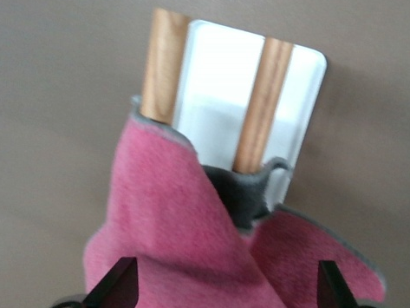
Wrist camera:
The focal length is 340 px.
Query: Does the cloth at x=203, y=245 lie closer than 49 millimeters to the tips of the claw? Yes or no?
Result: yes
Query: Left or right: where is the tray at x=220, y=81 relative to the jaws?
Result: left
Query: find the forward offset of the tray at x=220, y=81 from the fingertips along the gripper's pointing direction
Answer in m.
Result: 0.109 meters
